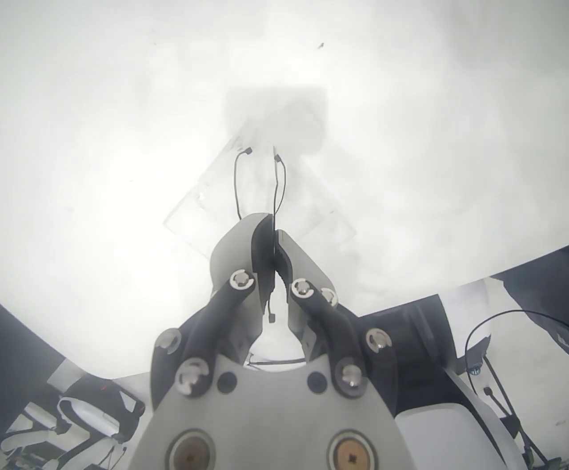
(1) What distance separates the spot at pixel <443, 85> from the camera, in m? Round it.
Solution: 0.12 m
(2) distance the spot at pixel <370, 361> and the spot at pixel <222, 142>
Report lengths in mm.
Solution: 156 mm
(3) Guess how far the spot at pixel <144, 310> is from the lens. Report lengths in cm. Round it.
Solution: 26 cm
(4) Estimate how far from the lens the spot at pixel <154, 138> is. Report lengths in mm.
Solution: 157 mm
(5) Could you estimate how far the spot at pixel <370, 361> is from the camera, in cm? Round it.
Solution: 7 cm
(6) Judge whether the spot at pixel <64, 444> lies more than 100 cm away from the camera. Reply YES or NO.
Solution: YES
